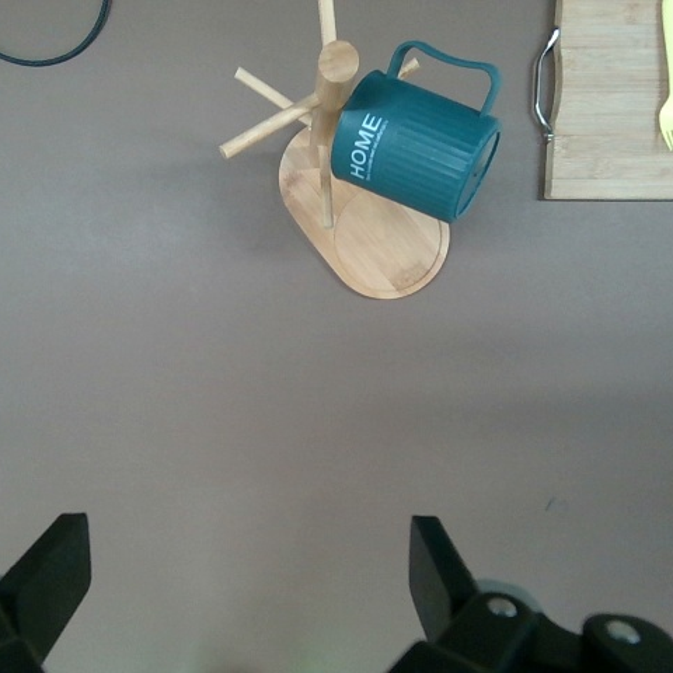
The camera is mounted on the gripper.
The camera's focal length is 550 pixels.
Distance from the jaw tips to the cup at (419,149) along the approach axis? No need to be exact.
Counting only the direction the gripper points, the cup at (419,149) is ahead of the jaw tips by 21 cm.
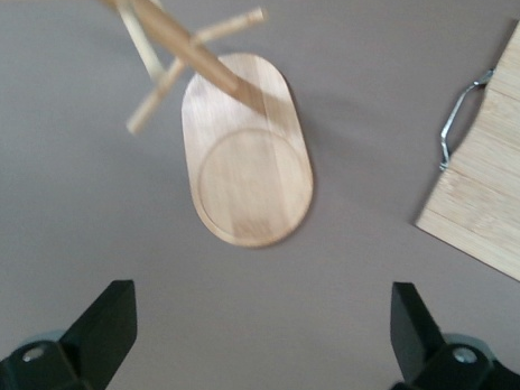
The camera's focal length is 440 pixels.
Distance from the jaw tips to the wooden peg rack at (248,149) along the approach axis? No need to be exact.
Counting only the direction the gripper points, the wooden peg rack at (248,149) is ahead of the jaw tips by 32 cm.
